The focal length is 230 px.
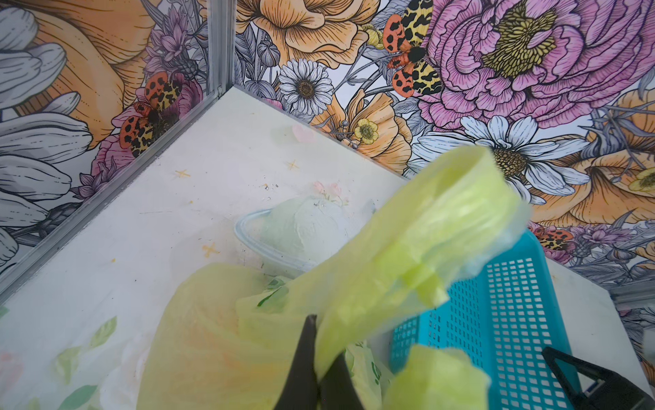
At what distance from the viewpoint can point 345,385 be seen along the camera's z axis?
60mm

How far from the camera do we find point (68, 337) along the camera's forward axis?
0.821 feet

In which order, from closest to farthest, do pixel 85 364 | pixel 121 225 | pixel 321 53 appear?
pixel 85 364 < pixel 121 225 < pixel 321 53

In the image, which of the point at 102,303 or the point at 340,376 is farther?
the point at 102,303

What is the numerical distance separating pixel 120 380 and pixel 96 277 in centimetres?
11.6

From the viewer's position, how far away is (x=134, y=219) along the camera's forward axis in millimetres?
328

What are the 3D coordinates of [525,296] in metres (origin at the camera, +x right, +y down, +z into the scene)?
(0.359, 0.161, 0.399)

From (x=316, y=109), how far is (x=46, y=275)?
0.509 meters

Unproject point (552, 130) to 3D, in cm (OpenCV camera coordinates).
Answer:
(43.5, -11.7, 42.8)

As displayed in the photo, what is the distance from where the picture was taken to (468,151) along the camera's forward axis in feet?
0.238

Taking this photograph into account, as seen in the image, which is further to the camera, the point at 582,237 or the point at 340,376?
the point at 582,237

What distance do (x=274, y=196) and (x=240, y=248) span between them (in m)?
0.108

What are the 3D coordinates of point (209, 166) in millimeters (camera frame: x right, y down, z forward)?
(-196, -52, 412)

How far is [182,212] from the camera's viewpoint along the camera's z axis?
14.01 inches

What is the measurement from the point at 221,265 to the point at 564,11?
0.594m

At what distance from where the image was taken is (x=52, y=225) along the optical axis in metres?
0.321

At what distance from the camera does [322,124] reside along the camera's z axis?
0.576m

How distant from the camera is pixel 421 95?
17.97 inches

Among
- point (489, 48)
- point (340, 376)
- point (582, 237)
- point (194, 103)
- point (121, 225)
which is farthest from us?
point (582, 237)

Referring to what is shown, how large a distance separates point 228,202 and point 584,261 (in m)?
0.915

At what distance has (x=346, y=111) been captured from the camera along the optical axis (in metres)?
0.533

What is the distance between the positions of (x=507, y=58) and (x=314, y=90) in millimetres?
352

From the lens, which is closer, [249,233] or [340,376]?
[340,376]
